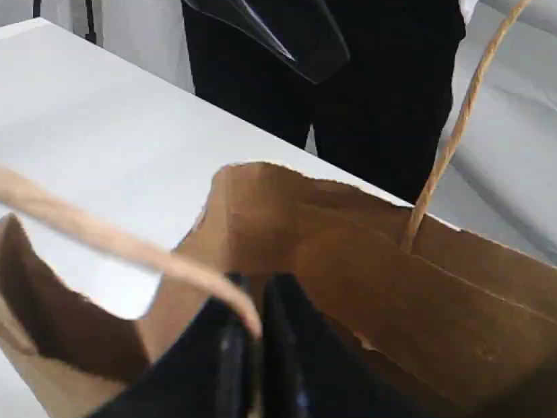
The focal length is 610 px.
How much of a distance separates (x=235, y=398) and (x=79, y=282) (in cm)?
47.2

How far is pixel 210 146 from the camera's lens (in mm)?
690

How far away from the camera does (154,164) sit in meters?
0.65

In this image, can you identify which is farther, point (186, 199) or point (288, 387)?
point (186, 199)

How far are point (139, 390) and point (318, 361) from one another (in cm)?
2.4

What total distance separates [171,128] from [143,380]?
65.4 centimetres

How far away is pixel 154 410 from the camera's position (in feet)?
0.23

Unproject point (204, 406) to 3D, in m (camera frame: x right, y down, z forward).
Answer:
(-0.008, 0.022, 0.071)

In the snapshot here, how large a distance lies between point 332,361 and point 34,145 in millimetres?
646

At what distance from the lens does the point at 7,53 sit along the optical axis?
2.683ft

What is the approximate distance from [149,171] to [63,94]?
199 millimetres

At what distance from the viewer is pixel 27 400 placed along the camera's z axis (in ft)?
1.42

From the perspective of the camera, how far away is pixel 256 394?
114 millimetres

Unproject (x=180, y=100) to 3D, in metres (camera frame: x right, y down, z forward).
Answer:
(-0.124, -0.136, 0.761)

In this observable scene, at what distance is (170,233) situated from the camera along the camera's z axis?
574mm

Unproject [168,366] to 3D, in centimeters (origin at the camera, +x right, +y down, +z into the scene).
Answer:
(-1.5, 2.1, 8.2)

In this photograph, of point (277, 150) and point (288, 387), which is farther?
point (277, 150)

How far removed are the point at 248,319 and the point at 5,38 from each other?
88.3 centimetres

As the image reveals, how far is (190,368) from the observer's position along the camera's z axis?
0.265 feet

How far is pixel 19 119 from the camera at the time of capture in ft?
2.29
